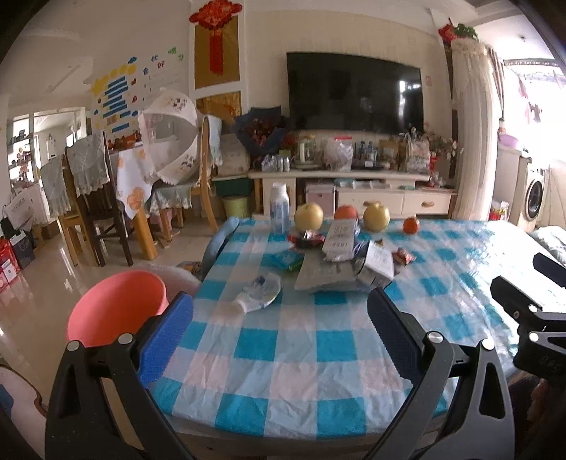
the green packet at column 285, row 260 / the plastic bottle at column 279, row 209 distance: 18 centimetres
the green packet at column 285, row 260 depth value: 43 centimetres
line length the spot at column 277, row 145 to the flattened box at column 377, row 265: 145 centimetres
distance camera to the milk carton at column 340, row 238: 38 centimetres
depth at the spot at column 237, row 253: 51 centimetres
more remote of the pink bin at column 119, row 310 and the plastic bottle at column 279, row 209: The plastic bottle
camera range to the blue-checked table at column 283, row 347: 27 centimetres
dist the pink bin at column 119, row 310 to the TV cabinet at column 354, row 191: 155 centimetres
